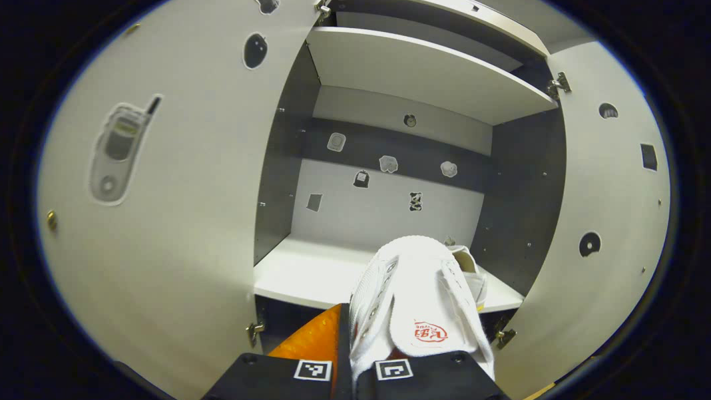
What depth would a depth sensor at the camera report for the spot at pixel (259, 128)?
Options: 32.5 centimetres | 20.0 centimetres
20.0 centimetres
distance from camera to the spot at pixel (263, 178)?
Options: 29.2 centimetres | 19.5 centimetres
29.2 centimetres
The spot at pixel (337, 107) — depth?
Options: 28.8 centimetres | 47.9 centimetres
47.9 centimetres
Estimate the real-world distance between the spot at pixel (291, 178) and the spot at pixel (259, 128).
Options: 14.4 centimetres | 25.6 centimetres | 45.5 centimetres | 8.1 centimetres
25.6 centimetres
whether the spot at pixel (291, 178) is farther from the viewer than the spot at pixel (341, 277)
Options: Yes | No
Yes
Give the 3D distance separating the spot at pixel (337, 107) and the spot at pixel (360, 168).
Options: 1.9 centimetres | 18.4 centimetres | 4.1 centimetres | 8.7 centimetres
18.4 centimetres
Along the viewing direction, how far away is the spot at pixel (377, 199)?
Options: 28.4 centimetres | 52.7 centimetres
52.7 centimetres
